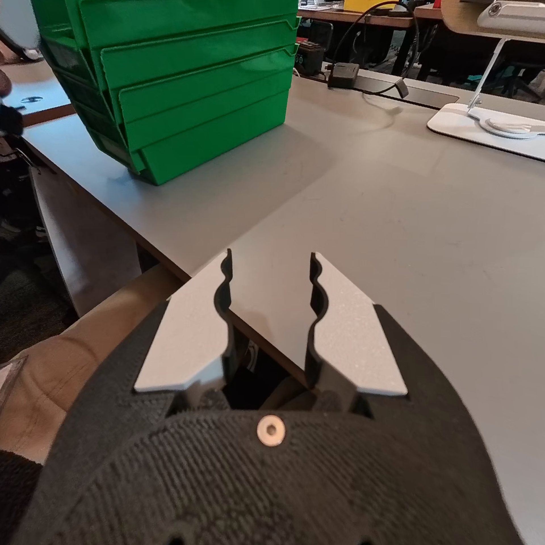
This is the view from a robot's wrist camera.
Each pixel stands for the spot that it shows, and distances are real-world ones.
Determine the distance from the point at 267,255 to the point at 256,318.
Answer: The distance is about 2.6 in.
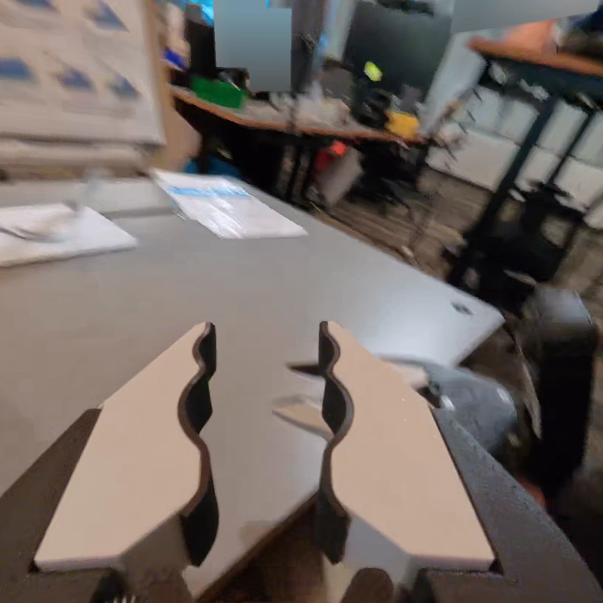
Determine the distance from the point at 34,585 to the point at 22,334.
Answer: The distance is about 16.9 in.
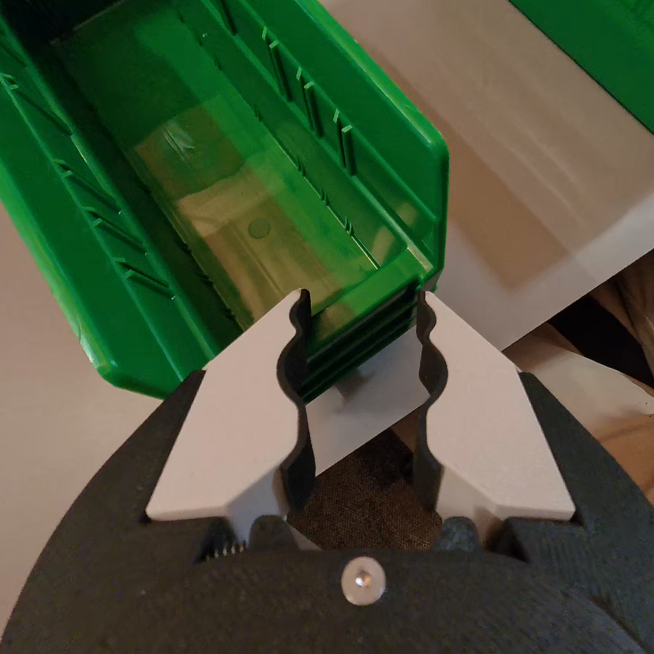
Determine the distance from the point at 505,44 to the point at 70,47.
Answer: The distance is about 12.2 in.
